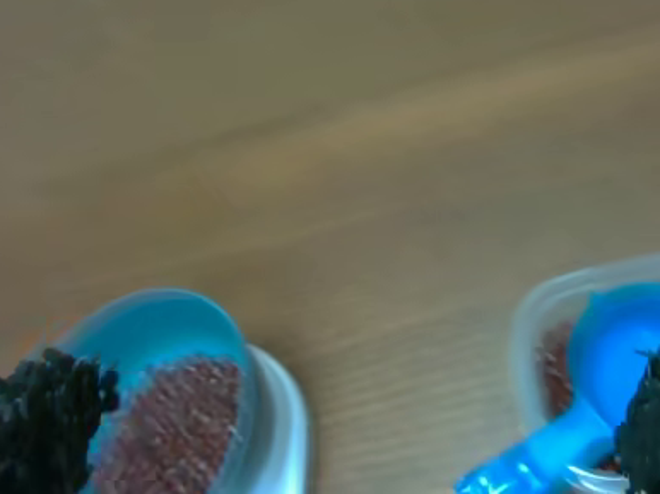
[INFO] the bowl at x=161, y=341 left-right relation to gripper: left
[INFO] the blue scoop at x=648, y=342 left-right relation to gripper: right
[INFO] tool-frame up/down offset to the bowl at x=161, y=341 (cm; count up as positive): -19.9
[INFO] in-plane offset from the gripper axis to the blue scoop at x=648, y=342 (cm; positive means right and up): (15.2, -13.4)
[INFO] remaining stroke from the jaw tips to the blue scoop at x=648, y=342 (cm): 16.9
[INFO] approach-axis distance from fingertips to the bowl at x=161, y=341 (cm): 24.4
